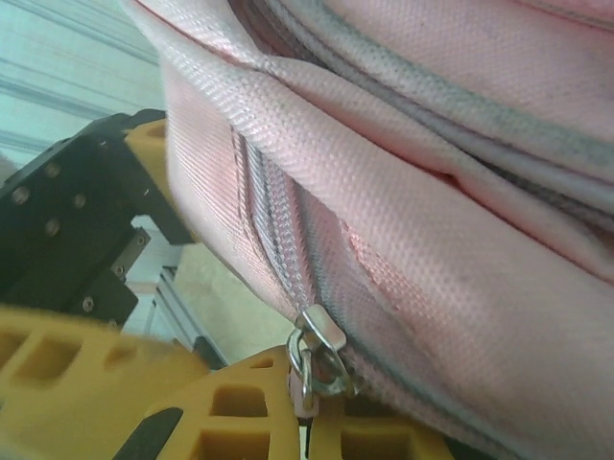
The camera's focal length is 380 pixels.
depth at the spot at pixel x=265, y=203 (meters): 0.07
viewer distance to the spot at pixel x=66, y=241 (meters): 0.13
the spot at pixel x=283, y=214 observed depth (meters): 0.07
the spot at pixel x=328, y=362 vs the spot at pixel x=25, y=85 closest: spot at pixel x=328, y=362
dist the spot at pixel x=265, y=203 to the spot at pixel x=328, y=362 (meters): 0.03
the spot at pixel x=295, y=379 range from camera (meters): 0.06
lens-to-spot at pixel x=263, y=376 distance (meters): 0.07
